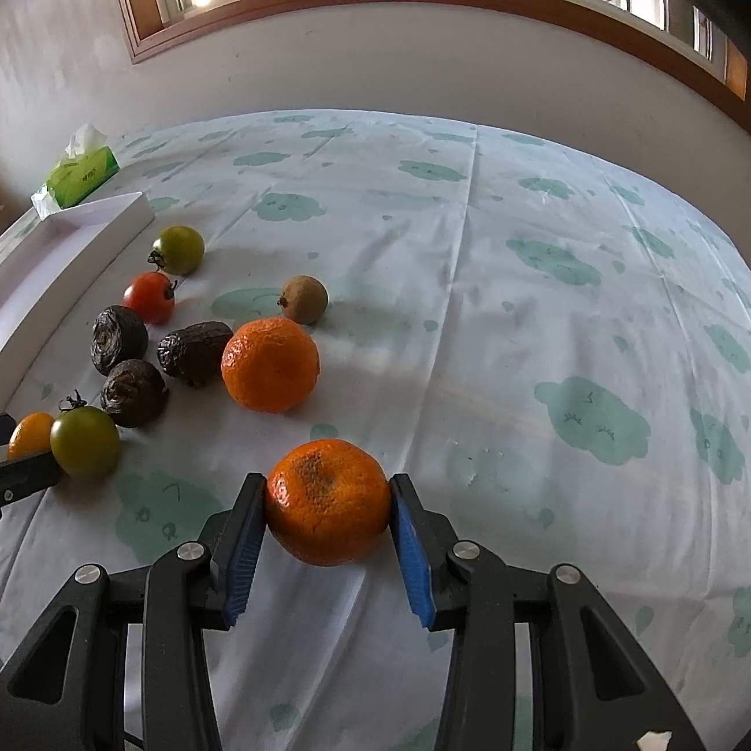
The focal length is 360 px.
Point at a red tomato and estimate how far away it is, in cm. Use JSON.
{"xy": [150, 293], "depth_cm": 18.0}
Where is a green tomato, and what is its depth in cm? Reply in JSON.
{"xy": [176, 254], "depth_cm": 20.1}
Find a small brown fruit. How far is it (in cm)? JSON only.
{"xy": [304, 298], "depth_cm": 16.6}
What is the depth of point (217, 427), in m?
0.155
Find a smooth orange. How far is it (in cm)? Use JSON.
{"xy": [327, 499], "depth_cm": 9.9}
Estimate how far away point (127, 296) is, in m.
0.180
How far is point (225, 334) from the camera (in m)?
0.156
